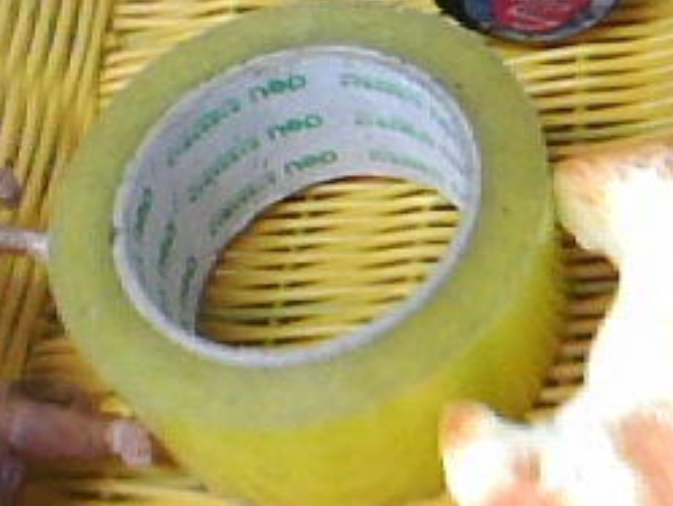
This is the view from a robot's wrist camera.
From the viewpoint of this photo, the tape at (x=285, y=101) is 12.6 in away.
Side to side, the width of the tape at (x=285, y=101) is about 4.3 in.
